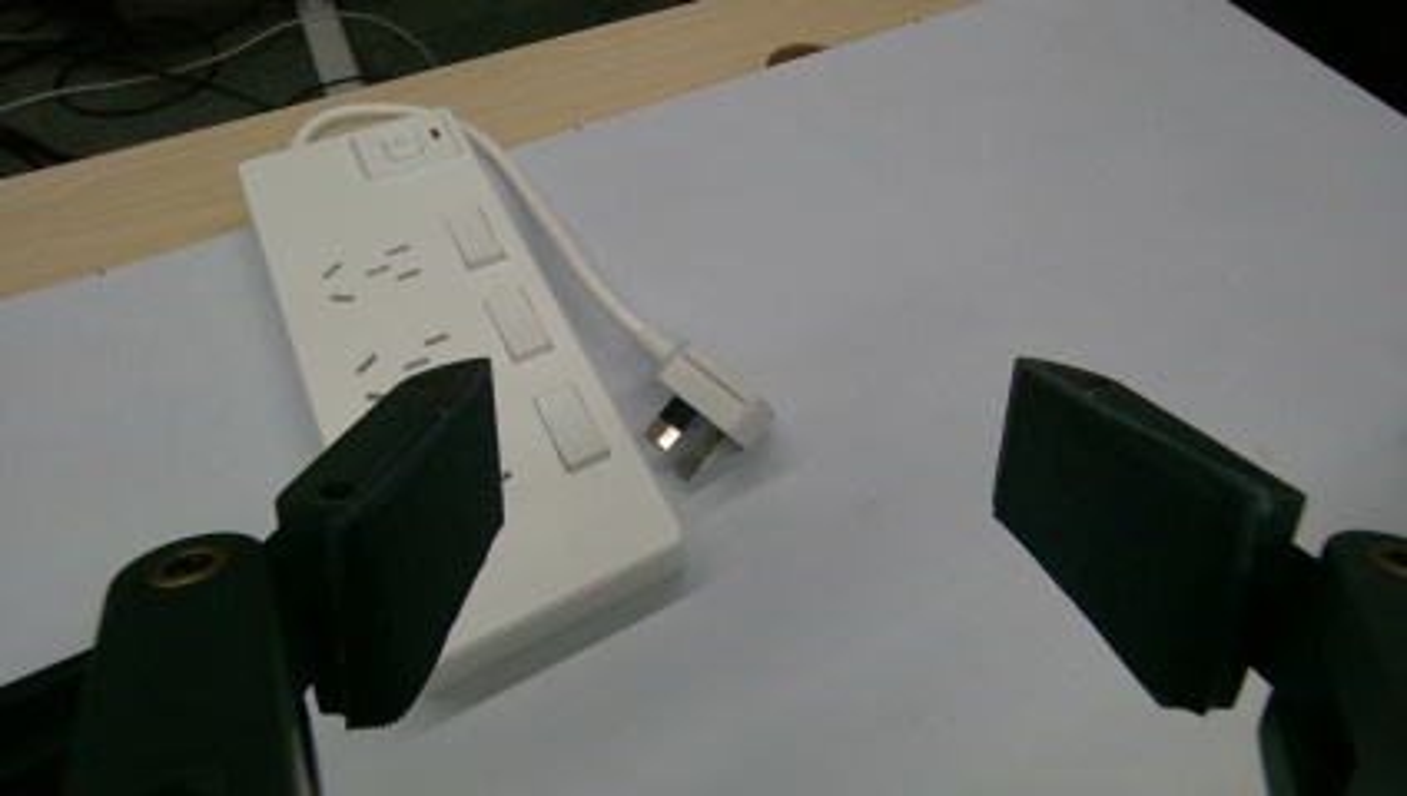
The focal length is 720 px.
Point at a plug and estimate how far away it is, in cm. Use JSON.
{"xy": [715, 406], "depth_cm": 22.5}
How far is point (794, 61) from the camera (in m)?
0.37
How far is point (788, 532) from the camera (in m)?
0.24
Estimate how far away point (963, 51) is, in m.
0.38
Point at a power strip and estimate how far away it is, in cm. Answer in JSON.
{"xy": [413, 290], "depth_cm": 25.1}
